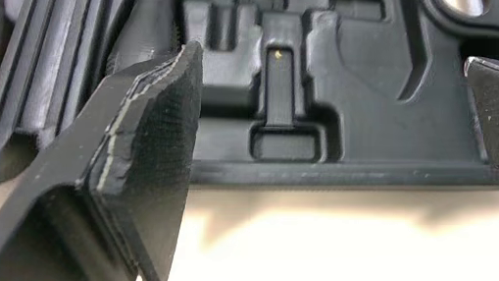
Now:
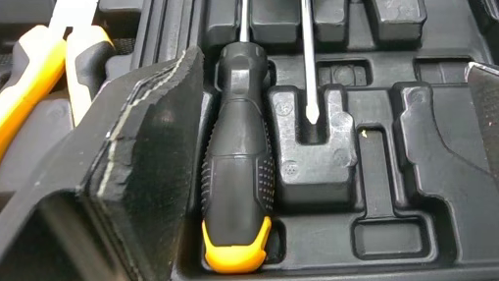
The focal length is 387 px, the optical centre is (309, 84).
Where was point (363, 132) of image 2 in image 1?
[275, 52]
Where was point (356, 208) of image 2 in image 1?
[257, 115]
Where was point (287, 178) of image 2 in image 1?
hidden
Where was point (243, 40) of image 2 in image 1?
out of view
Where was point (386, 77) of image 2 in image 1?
[301, 4]
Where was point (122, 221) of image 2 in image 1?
on the gripper
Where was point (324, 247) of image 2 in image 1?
[223, 144]
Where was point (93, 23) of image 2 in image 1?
out of view
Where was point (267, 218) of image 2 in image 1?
hidden
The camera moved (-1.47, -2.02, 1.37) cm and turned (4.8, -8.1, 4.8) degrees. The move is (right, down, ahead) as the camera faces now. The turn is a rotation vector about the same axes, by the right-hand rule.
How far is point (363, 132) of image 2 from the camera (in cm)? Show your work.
Match in image 1: (275, 52)
Lens distortion: small
Corrected for the turn = (275, 52) rotated by (-4.8, 8.1, -4.8) degrees = (329, 85)
Shift in y = 85 - 132 = -47 px
Pixels from centre = 85 - 84 = 1 px
Depth = (focal length * move down - pixels from centre * move ahead) / shift = (387 * (-2.02) - 1 * 1.37) / (-47) = (-781.74 - 1.37) / (-47) = -783.11 / (-47) = 16.7 cm
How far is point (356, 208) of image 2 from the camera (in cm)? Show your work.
Match in image 1: (257, 115)
Lens distortion: small
Corrected for the turn = (257, 115) rotated by (-4.8, 8.1, -4.8) degrees = (316, 150)
Shift in y = 150 - 208 = -58 px
Pixels from centre = 150 - 84 = 66 px
Depth = (focal length * move down - pixels from centre * move ahead) / shift = (387 * (-2.02) - 66 * 1.37) / (-58) = (-781.74 - 90.42) / (-58) = -872.16 / (-58) = 15.0 cm
